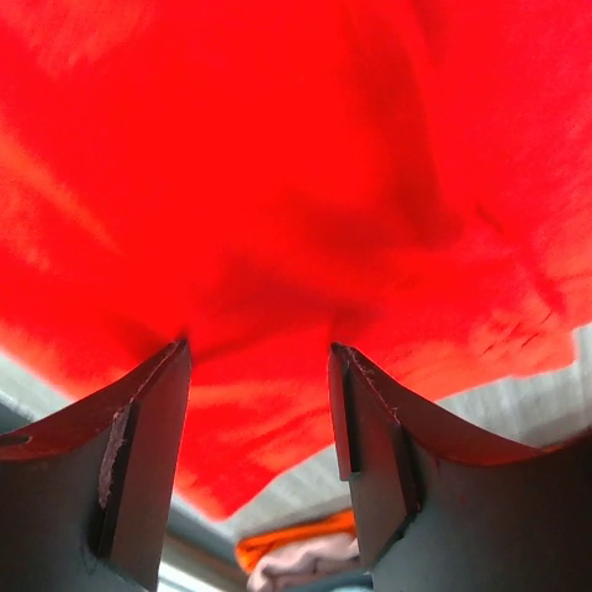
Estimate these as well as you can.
The off-center distance of the red cloth at x=416, y=181 from the gripper centerline is 1.6 inches right.
The gap between the jaw tips and the small orange cloth at x=254, y=548 is about 5.9 inches.
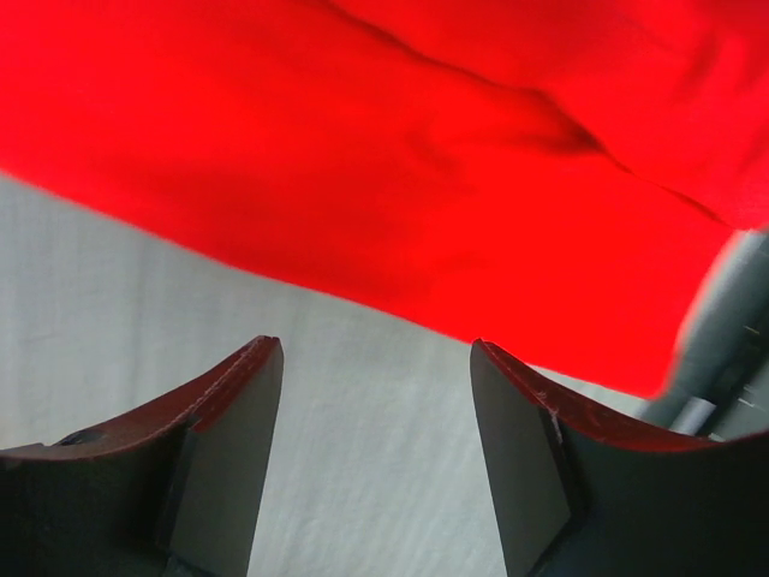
The off-center distance of the red cloth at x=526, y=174 from the gripper centerline is 2.2 inches right.
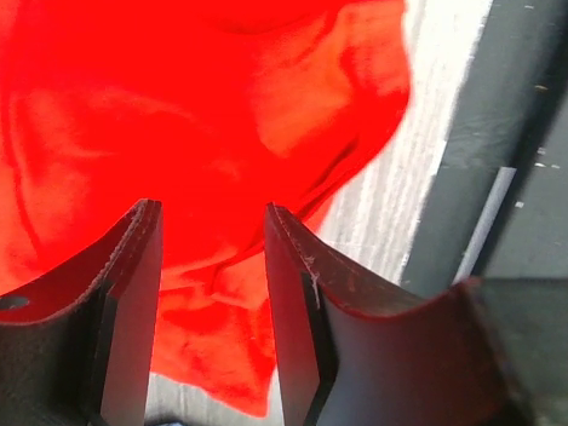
The off-center distance of the red cloth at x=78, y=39 from the gripper centerline is 2.1 inches left.
